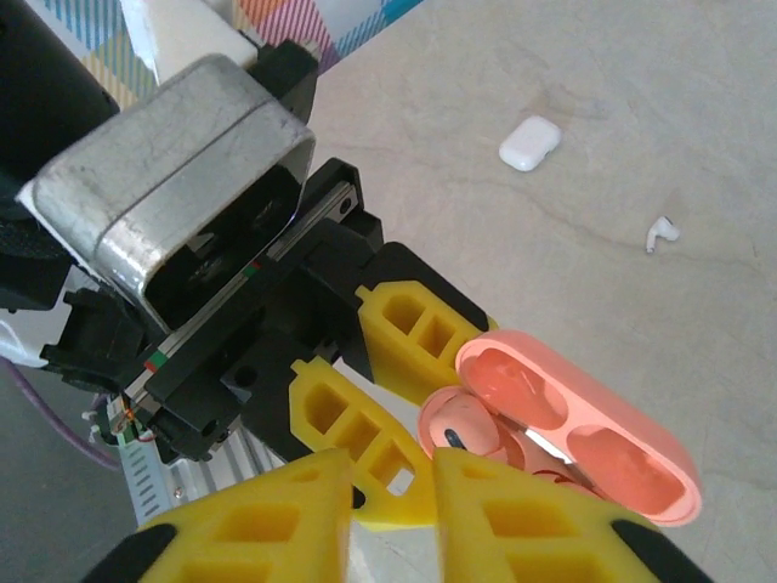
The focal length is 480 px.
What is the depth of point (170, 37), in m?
0.097
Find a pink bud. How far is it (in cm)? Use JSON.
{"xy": [461, 428], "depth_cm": 11.5}
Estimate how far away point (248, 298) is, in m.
0.130
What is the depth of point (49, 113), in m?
0.133
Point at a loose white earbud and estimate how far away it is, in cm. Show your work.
Position in the image: (658, 232)
Edge pixels: (646, 250), (672, 223)
Apparent size = √((672 - 646)² + (250 - 223)²) = 37 px
True size ≈ 3.0 cm
Depth = focal length × true size / apparent size = 480 × 3.0 / 37 = 38.9 cm
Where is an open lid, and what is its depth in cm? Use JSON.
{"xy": [595, 431], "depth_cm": 11.0}
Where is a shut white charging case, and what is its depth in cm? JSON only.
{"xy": [529, 140], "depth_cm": 47.7}
